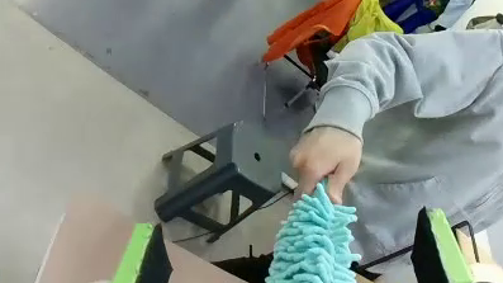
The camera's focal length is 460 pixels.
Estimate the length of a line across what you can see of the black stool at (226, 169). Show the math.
True size ~ 55.0 cm
Edge pixels: (161, 219), (268, 138)
Apparent size = sqrt((268 - 161)**2 + (219 - 138)**2) = 134 px
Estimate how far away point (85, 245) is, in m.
0.546
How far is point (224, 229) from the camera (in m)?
1.810
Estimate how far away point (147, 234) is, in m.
0.134
